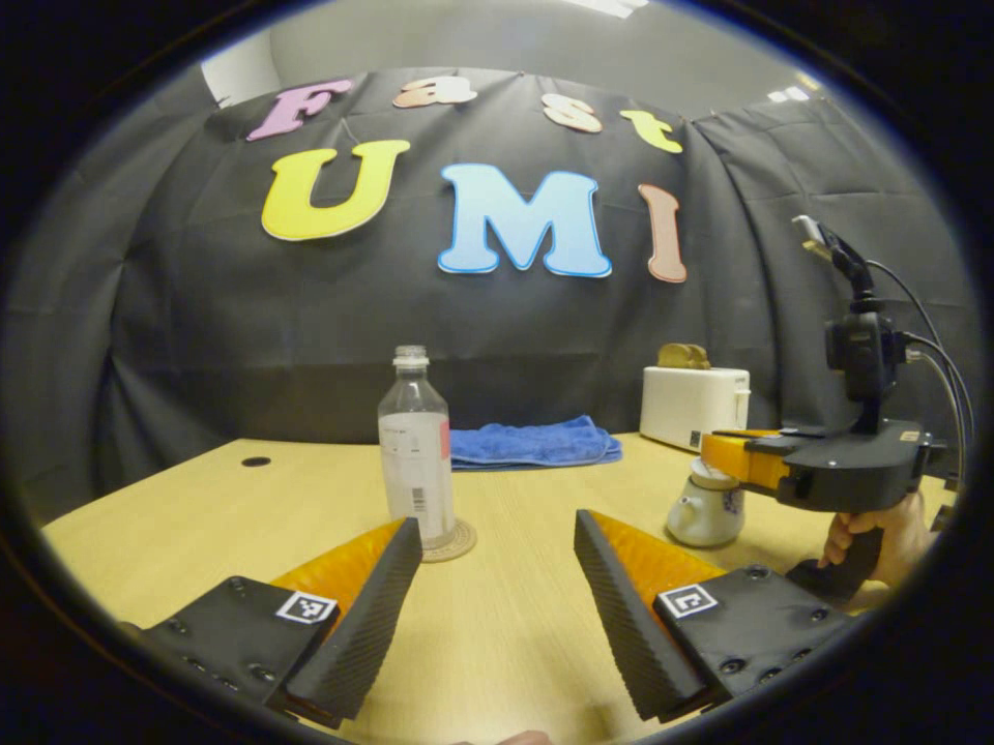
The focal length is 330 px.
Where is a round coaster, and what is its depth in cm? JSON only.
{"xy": [456, 546], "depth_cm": 29.1}
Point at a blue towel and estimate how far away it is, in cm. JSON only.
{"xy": [571, 443], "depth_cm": 58.1}
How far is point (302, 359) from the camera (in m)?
0.609
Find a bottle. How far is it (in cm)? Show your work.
Location: (414, 410)
Edge pixels: (381, 449), (448, 444)
Span in the image = √((448 − 381)² + (449 − 444)²) = 67 px
Physical span ≈ 6.1 cm
Depth = focal length × physical span ÷ span in the image = 330 × 6.1 ÷ 67 = 30.0 cm
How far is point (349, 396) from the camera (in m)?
0.639
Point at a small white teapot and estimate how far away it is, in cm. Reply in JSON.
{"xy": [704, 520], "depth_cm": 22.2}
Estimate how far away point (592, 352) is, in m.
0.698
